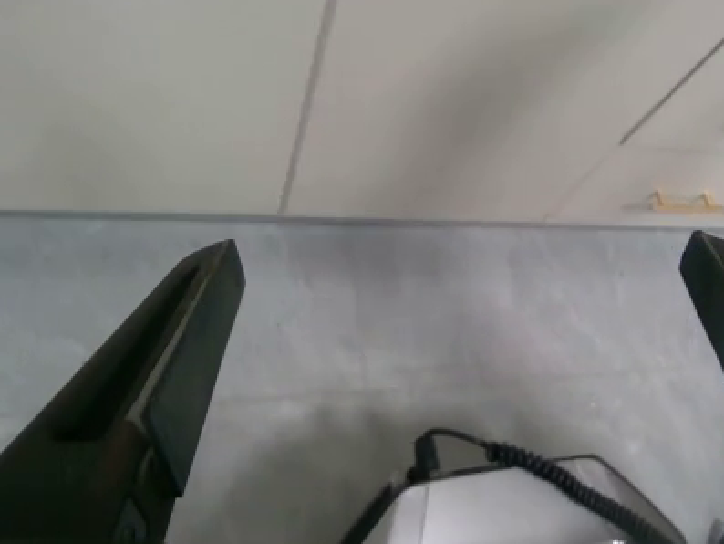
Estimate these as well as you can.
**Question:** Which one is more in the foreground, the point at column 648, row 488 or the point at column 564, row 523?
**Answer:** The point at column 564, row 523

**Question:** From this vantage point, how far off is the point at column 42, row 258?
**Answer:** 80.2 cm

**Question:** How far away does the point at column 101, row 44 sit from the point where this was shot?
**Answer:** 50.0 cm

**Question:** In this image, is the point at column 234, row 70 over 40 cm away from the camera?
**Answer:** Yes

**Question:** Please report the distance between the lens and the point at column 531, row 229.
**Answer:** 101.0 cm

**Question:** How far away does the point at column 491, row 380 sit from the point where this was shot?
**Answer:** 87.8 cm

